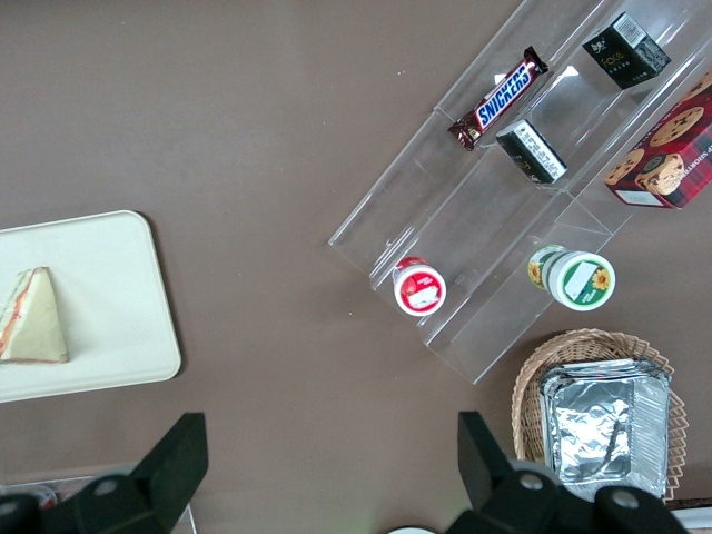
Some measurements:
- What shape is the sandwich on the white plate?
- A triangular wedge
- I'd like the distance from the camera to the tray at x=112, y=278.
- Around 24.9 inches.
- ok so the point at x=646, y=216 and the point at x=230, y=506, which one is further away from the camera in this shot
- The point at x=230, y=506.
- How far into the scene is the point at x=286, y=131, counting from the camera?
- Around 23.2 inches.
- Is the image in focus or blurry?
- The image is mostly sharp and in focus.
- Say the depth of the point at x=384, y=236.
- Around 24.2 inches.
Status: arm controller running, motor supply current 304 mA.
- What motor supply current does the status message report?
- 304 mA
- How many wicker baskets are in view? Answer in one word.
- One
